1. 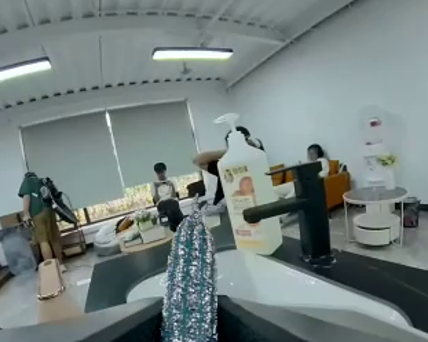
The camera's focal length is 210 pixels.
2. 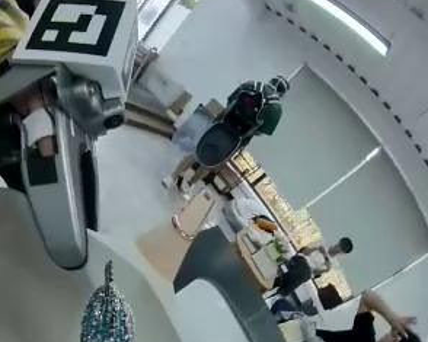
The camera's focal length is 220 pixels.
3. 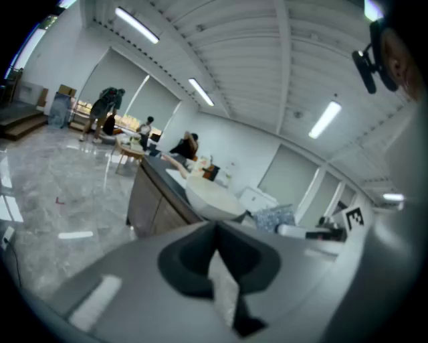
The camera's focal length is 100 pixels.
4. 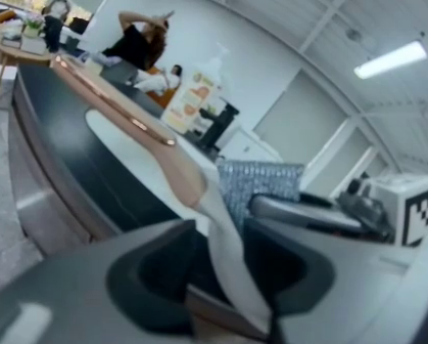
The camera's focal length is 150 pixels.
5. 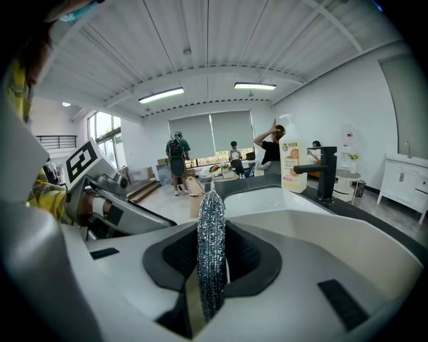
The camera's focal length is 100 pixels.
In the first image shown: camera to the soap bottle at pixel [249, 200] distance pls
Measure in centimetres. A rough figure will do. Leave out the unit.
41

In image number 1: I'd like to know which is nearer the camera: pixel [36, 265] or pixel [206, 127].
pixel [36, 265]

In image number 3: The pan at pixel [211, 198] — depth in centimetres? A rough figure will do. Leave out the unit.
56

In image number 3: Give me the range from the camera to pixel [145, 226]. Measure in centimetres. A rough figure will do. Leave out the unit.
58

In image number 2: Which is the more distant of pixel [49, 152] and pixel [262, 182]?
pixel [262, 182]

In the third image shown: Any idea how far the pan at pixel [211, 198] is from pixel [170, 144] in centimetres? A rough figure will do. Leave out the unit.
429

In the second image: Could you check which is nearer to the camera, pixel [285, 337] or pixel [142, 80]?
pixel [285, 337]

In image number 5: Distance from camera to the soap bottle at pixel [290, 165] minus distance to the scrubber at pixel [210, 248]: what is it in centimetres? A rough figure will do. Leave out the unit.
26

